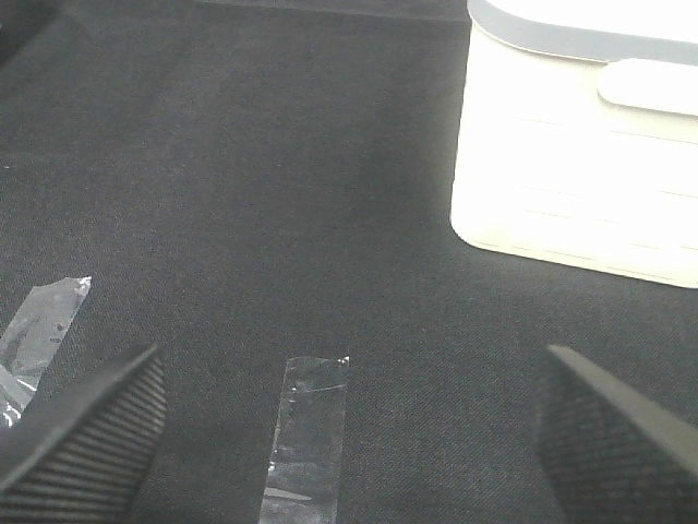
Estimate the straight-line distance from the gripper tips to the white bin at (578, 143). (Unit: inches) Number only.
11
